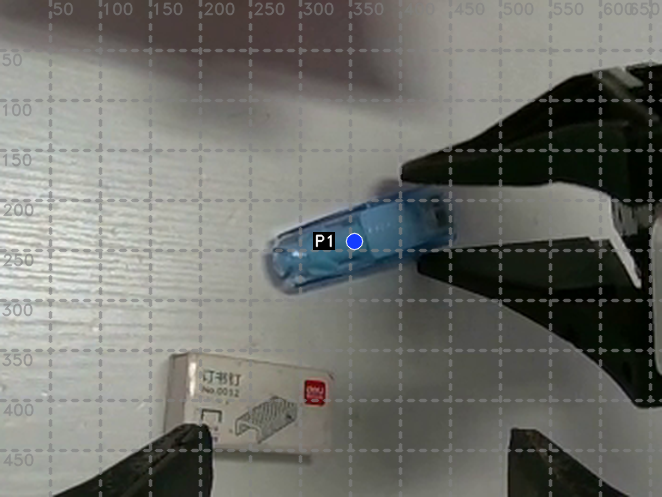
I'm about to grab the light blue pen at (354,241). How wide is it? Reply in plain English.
Something like 2.5 cm.

